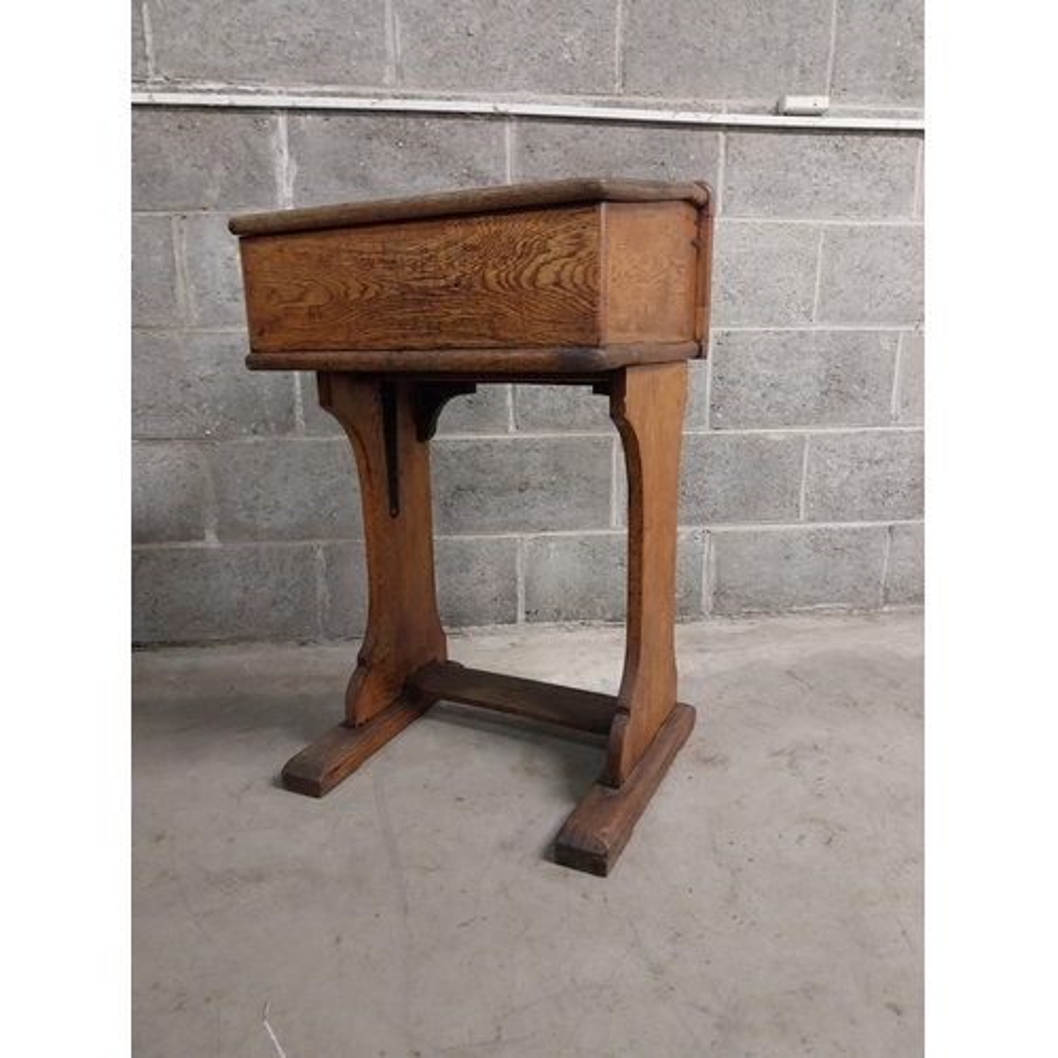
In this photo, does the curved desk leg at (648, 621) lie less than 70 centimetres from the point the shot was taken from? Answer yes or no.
no

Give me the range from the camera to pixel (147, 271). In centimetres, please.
206.6 centimetres or so.

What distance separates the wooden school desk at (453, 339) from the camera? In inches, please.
The wooden school desk at (453, 339) sits about 56.7 inches away.

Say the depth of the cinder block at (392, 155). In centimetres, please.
The camera is 204.9 centimetres from the cinder block at (392, 155).

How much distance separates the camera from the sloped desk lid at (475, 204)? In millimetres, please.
About 1380 millimetres from the camera.

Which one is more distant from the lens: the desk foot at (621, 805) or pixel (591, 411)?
Pixel (591, 411) is deeper.

